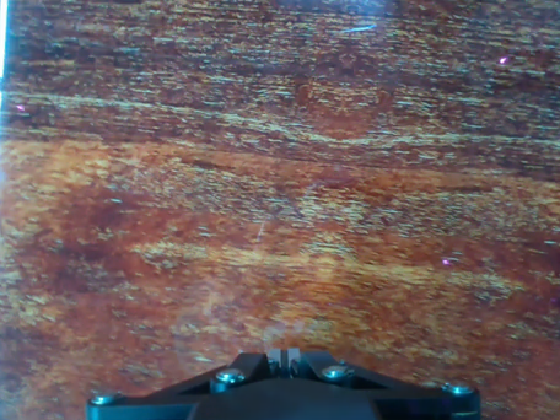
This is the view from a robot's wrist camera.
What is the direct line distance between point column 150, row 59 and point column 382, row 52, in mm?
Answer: 110 mm.
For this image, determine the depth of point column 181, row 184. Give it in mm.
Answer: 269 mm.
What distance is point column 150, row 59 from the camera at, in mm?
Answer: 266 mm.
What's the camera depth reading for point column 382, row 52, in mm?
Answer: 261 mm.
